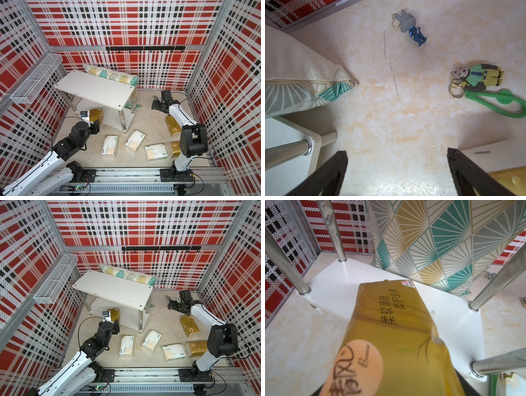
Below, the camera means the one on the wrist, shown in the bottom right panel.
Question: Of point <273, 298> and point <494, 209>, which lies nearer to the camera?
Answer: Point <494, 209>.

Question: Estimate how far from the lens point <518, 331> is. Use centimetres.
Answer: 36.5 centimetres.

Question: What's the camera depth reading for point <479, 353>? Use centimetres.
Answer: 24.9 centimetres.

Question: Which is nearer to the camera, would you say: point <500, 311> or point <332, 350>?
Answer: Point <332, 350>.

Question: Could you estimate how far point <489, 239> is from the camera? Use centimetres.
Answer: 21.3 centimetres.

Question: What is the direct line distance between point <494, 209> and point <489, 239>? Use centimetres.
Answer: 5.1 centimetres.

